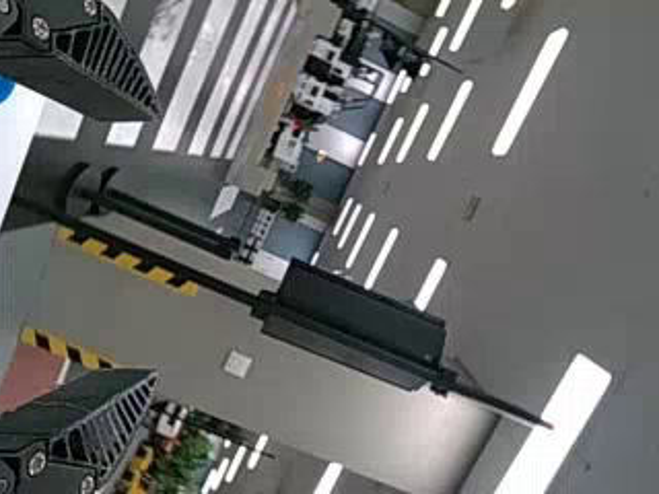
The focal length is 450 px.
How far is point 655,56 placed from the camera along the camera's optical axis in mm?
2665

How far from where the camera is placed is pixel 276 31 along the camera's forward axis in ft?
17.823

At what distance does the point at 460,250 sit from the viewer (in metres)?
4.177

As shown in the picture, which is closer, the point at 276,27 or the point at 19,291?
the point at 19,291

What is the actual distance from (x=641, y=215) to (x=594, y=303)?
50.5 centimetres

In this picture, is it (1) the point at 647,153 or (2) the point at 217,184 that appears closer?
(1) the point at 647,153

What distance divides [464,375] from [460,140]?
3.391m

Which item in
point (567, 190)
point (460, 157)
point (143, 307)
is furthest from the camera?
point (460, 157)

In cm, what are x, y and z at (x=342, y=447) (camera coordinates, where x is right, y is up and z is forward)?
(7.5, -114.7, 254.2)

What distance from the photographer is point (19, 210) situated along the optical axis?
187.5 cm

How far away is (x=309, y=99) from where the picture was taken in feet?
28.210

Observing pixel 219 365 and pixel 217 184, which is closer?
pixel 219 365

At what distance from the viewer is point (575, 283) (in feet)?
8.211

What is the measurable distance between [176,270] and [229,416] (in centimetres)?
120.1

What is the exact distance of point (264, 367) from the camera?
2440 mm

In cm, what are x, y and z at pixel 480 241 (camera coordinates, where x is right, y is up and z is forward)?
(129.8, 4.5, 384.5)

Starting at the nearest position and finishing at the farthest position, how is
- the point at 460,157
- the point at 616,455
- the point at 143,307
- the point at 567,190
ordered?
the point at 616,455, the point at 143,307, the point at 567,190, the point at 460,157

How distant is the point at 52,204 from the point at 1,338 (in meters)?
0.727

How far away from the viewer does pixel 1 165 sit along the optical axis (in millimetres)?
502

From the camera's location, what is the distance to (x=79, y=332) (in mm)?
2348

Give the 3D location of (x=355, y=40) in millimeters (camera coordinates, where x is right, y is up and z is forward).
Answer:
(494, 4004, 8563)

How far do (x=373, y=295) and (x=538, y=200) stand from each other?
79.35 inches

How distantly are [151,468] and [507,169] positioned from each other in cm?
816.5
